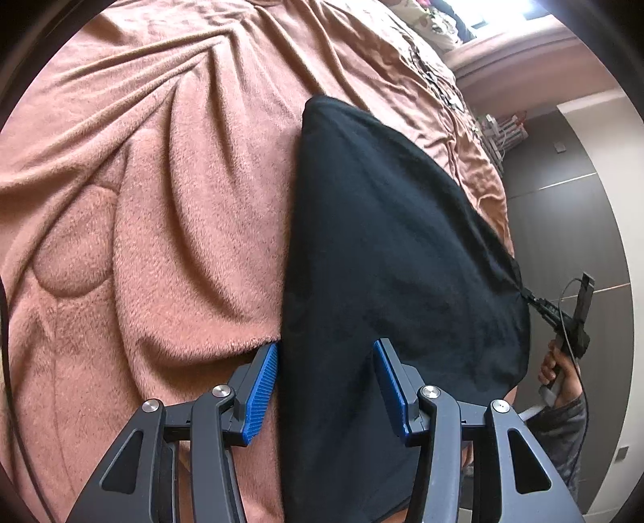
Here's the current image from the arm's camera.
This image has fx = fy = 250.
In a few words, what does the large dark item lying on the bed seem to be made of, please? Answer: Woven fabric
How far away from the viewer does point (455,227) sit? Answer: 21 cm.
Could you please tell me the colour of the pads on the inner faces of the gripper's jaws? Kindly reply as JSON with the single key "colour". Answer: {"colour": "blue"}
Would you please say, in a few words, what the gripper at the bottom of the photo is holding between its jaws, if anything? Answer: Nothing; its jaws are open
